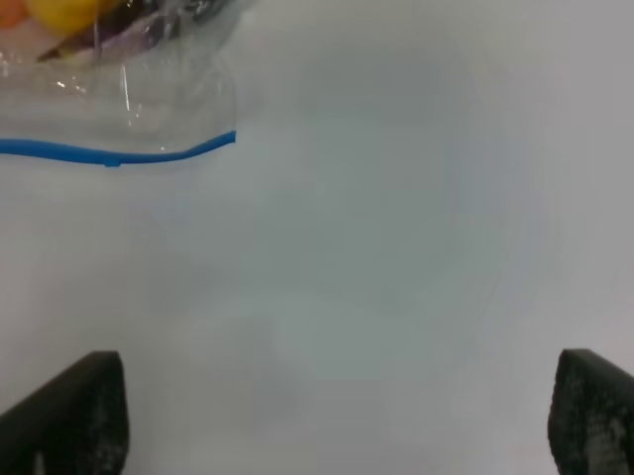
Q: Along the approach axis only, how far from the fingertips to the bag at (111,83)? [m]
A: Estimated 0.373m.
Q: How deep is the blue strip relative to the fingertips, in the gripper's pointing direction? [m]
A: 0.333m ahead.
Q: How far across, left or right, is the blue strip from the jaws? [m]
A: It's 0.195m left.
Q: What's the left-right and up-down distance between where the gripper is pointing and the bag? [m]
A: The move is 0.159m left and 0.010m up.
